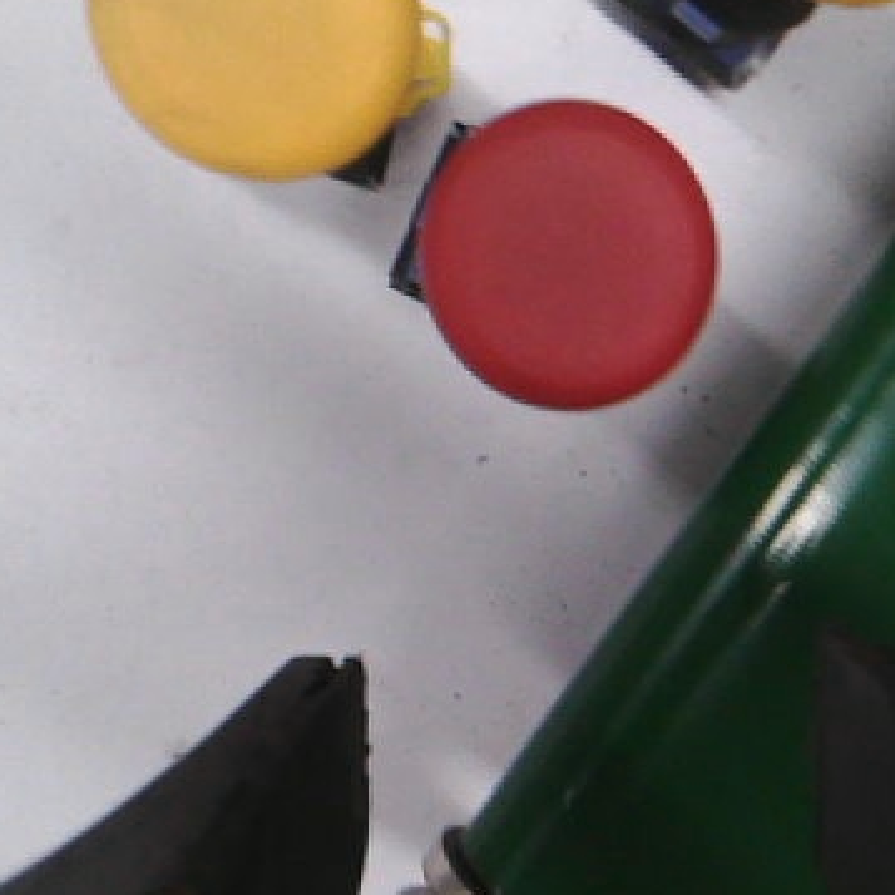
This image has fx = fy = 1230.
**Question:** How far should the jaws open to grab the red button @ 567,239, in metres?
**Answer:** ~0.037 metres

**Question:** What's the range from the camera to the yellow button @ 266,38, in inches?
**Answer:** ~5.7 inches

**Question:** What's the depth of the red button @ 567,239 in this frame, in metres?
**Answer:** ~0.152 metres

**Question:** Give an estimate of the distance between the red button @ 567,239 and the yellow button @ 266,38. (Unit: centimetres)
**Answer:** ~4.2 centimetres

